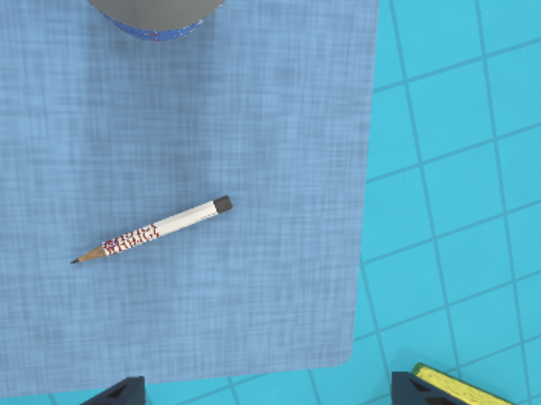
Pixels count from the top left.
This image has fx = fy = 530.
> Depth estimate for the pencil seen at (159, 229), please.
~12.4 inches.
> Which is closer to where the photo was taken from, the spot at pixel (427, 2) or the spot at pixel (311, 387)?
The spot at pixel (427, 2).
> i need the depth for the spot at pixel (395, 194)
~13.8 inches.
